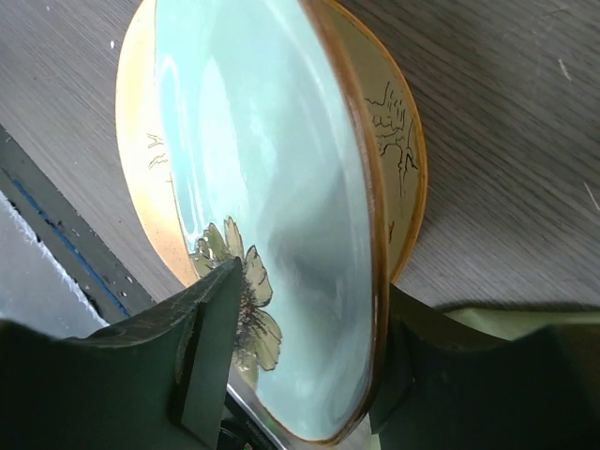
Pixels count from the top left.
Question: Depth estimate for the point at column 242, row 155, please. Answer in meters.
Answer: 0.147 m

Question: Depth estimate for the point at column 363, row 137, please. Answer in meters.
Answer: 0.088 m

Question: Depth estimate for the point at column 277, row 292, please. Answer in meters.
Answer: 0.149 m

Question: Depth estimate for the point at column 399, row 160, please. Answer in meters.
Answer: 0.148 m

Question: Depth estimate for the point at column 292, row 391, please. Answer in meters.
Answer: 0.153 m

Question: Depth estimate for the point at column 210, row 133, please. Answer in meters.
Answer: 0.164 m

